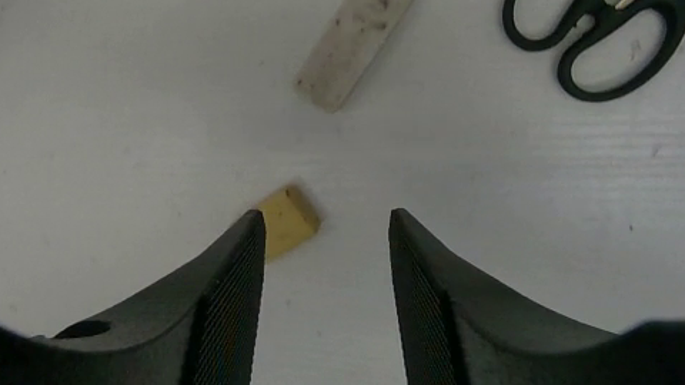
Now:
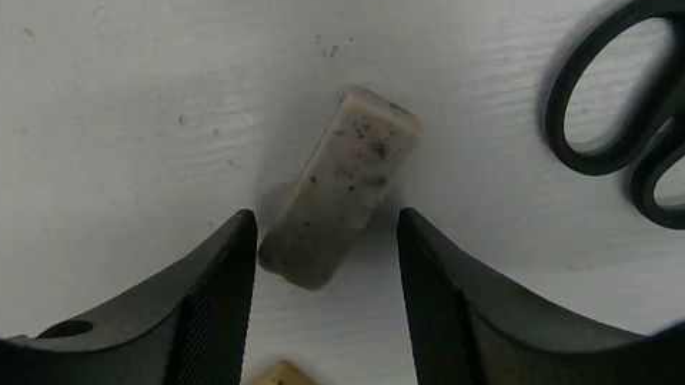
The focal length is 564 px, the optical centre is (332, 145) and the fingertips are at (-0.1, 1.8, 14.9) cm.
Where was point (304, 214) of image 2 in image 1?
[328, 48]
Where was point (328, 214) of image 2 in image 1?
[346, 49]
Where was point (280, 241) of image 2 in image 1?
[309, 66]
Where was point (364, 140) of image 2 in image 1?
out of view
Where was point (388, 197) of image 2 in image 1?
[388, 39]
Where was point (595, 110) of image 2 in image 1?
[536, 3]
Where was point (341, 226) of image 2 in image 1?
[354, 59]
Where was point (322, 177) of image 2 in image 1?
[344, 20]
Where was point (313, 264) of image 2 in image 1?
[330, 88]
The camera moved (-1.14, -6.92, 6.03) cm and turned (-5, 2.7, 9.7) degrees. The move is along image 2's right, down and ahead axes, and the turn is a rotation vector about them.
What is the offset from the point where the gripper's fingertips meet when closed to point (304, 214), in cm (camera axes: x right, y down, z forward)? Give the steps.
In image 1: (328, 48)
Lens distortion: small
Corrected for the turn = (328, 48) rotated by (5, -2.7, -9.7) degrees = (280, 1)
Parallax in y = 1 - 214 = -213 px
Pixels from centre = 1 - 145 = -144 px
Depth = (focal length × move down - pixels from centre × move ahead) / parallax = (564 × (-6.92) - (-144) × 6.03) / (-213) = (-3902.88 - (-868.32)) / (-213) = -3034.56 / (-213) = 14.2 cm
Right of the camera = (x - centre x) × depth / focal length = (304 - 332) × 14.2 / 564 = -0.7 cm
Down from the camera = (y - centre y) × depth / focal length = (214 - 145) × 14.2 / 564 = 1.7 cm
Offset = (right, down, depth) - fingertips = (-0.7, 1.7, 14.2) - (-0.1, 1.8, 14.9) = (-0.6, -0.1, -0.7) cm
If I closed now, would that point be between the fingertips? yes
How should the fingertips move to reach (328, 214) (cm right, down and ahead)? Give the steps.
In image 1: (346, 49)
Lens distortion: small
Corrected for the turn = (346, 49) rotated by (5, -2.7, -9.7) degrees = (299, -1)
Parallax in y = -1 - 214 = -215 px
Pixels from centre = -1 - 145 = -146 px
Depth = (focal length × move down - pixels from centre × move ahead) / parallax = (564 × (-6.92) - (-146) × 6.03) / (-215) = (-3902.88 - (-880.38)) / (-215) = -3022.5 / (-215) = 14.1 cm
Right of the camera = (x - centre x) × depth / focal length = (328 - 332) × 14.1 / 564 = -0.1 cm
Down from the camera = (y - centre y) × depth / focal length = (214 - 145) × 14.1 / 564 = 1.7 cm
Offset = (right, down, depth) - fingertips = (-0.1, 1.7, 14.1) - (-0.1, 1.8, 14.9) = (0.0, -0.1, -0.8) cm
If I closed now, would that point be between the fingertips? yes
